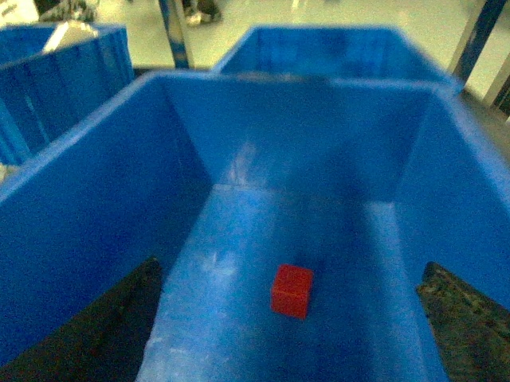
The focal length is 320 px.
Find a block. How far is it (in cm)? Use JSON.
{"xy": [292, 291], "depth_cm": 30.1}
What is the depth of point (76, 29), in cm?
70.8
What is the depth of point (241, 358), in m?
0.297
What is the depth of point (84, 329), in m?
0.068
